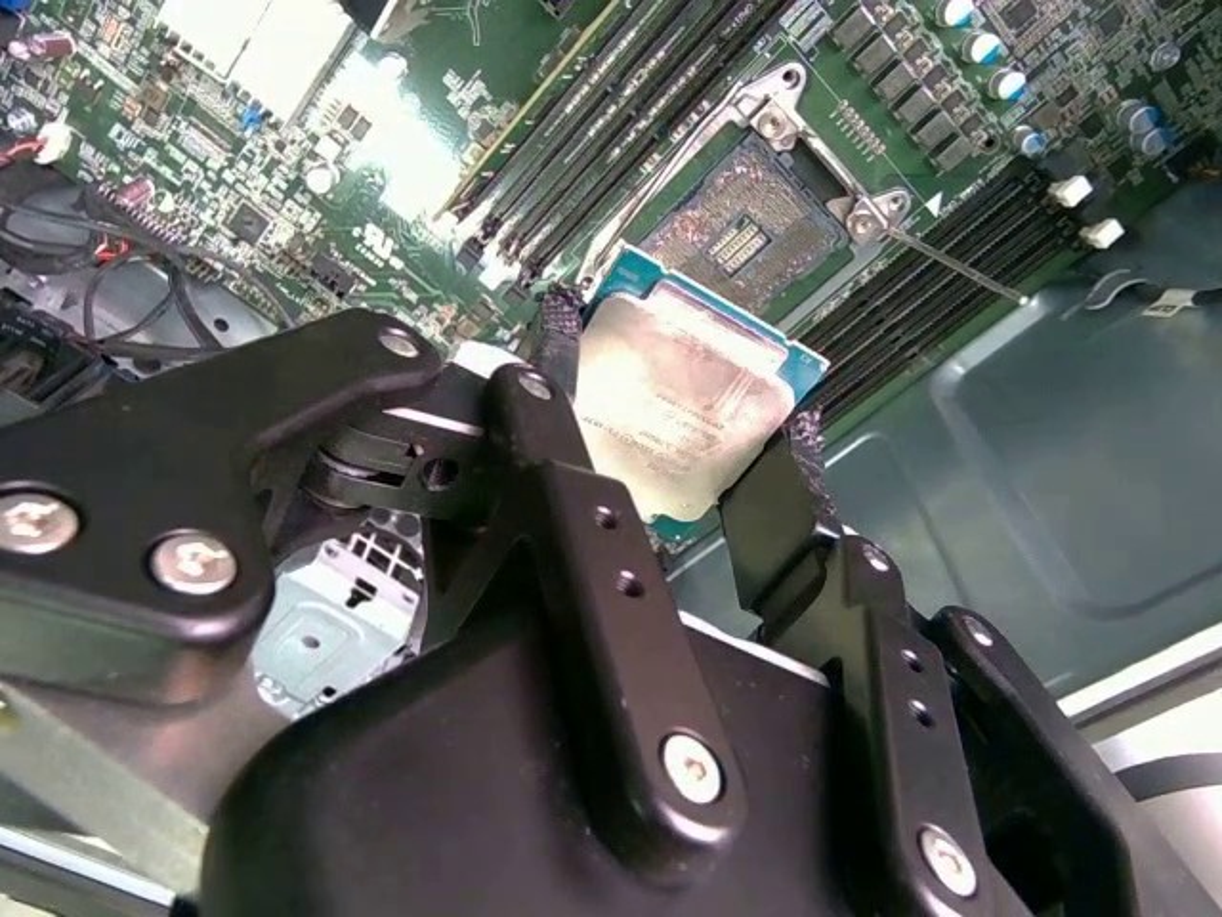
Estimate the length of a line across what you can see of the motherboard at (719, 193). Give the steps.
True size ≈ 34.7 cm
Opposite edges: (147, 193), (1165, 193)
Size in pixels = 1165 − 147 = 1018 px
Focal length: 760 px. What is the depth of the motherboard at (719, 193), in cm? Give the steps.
Depth = focal length × true size / size in pixels = 760 × 34.7 / 1018 = 25.9 cm
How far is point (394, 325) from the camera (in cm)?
10.7
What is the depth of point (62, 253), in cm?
26.2
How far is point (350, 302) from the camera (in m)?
0.284
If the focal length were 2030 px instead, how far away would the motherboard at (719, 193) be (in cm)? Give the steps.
Depth = focal length × true size / size in pixels = 2030 × 34.7 / 1018 = 69.2 cm
